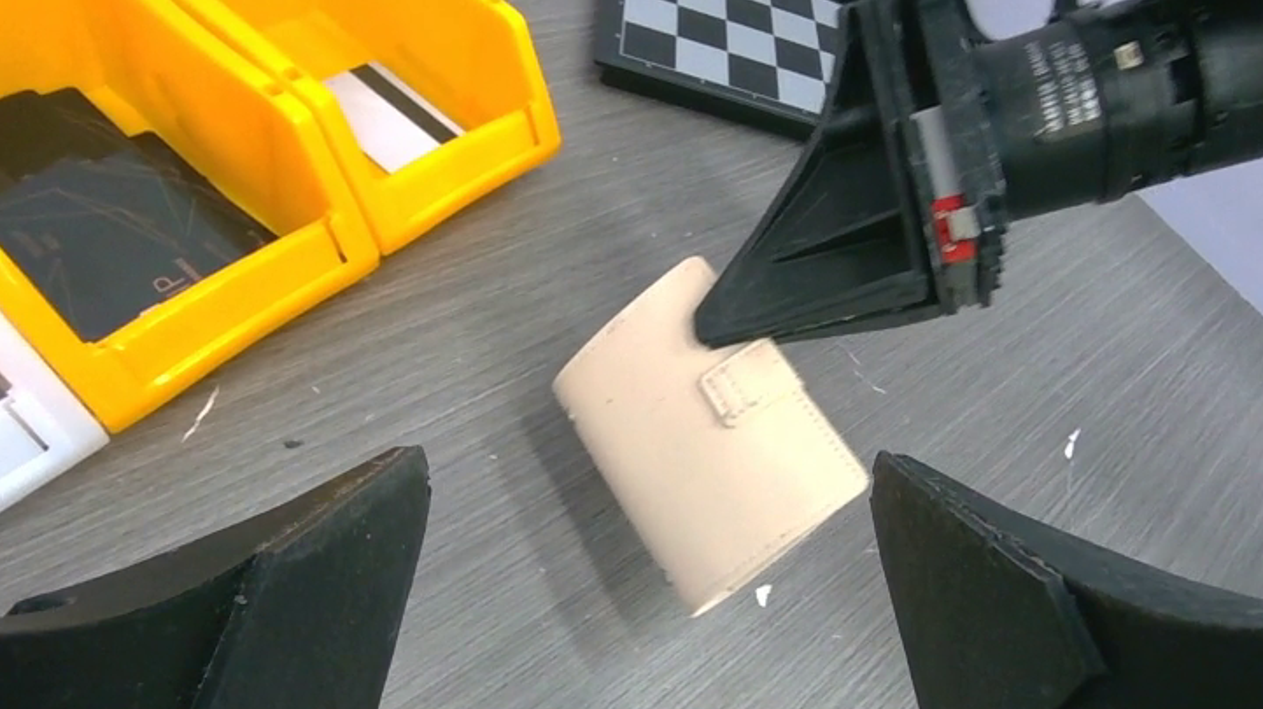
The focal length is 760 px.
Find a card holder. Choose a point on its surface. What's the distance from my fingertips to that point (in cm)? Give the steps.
Where the fingertips would meet: pixel (645, 470), depth ≈ 14.9 cm
Card holder: pixel (726, 463), depth ≈ 25.5 cm
Forward = object depth - fingertip depth = 25.5 - 14.9 = 10.6 cm
Right of the fingertips ≈ 2.5 cm
Down from the fingertips ≈ 1.1 cm
Straight-line distance = sqrt(forward^2 + right^2 + down^2) = sqrt(10.6^2 + 2.5^2 + 1.1^2) = 10.9 cm
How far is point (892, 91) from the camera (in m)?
0.233
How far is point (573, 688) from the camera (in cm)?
28.5
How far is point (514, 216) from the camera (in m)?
0.396
